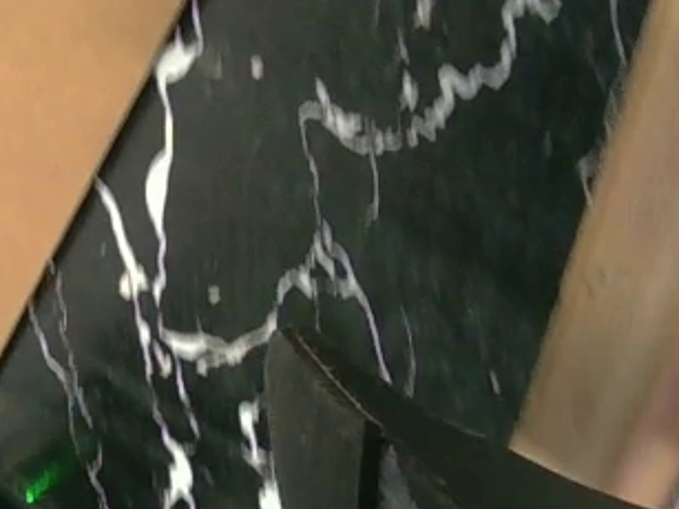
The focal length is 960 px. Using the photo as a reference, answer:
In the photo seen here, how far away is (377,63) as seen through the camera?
0.161 metres

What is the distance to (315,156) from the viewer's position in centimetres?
17.9

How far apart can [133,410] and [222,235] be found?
0.273 ft

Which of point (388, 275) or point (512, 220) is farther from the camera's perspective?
point (388, 275)

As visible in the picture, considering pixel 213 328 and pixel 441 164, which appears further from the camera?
pixel 213 328

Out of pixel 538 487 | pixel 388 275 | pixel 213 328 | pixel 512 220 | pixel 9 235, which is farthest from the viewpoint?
pixel 9 235

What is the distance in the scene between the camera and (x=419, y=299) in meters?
0.181

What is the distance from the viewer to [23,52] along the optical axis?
218 millimetres

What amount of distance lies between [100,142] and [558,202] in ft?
0.351

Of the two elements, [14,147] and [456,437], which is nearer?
[456,437]

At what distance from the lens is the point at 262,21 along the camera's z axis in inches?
6.75

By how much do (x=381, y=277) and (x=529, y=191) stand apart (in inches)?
1.45

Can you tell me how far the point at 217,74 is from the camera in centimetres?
18.4

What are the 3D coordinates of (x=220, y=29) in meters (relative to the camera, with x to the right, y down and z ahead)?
(-0.022, -0.042, 0.178)

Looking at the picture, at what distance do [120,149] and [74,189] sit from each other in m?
0.026

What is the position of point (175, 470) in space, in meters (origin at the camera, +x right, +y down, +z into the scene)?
(-0.046, 0.060, 0.265)

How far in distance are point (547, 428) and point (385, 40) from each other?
6.4 cm

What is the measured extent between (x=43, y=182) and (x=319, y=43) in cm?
10.3

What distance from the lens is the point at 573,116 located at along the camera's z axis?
0.146m

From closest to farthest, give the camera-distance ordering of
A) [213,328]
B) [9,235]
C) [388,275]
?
[388,275] < [213,328] < [9,235]

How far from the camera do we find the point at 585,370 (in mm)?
140

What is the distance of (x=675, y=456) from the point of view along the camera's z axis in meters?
0.150

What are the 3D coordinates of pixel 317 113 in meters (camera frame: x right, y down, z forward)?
(-0.004, -0.025, 0.174)
